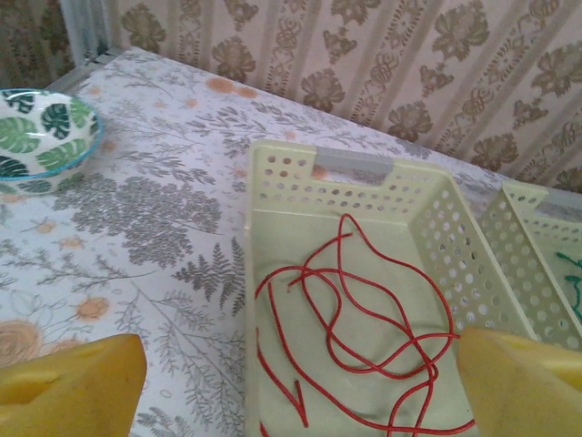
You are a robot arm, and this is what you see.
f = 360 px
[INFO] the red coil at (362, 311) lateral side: right
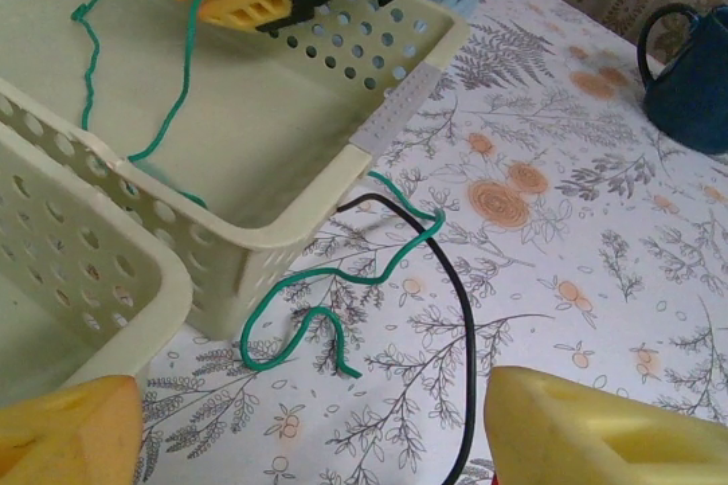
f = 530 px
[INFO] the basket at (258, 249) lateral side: left
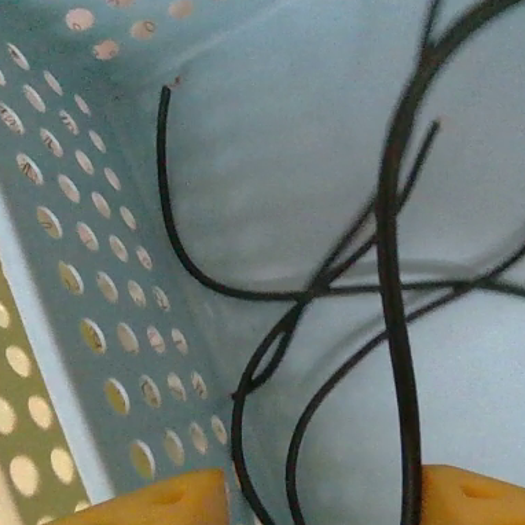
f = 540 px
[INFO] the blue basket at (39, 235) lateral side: left
